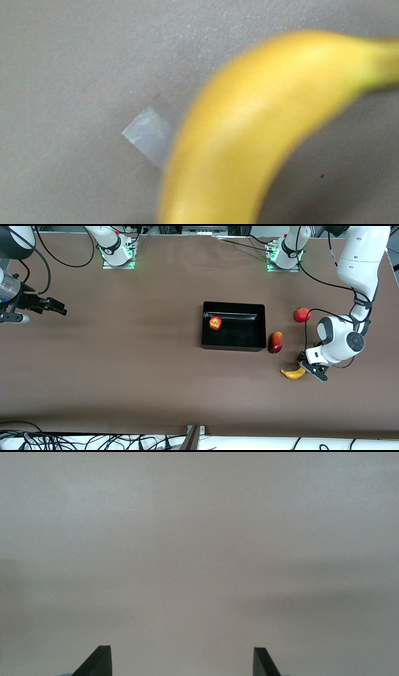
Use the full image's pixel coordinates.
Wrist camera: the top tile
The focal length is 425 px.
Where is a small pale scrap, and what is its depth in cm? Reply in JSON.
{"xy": [149, 131], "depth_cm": 16.9}
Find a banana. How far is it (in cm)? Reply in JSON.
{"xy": [236, 184], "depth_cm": 14.2}
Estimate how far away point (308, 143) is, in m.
0.17
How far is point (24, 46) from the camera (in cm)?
17.2
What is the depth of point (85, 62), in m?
0.17
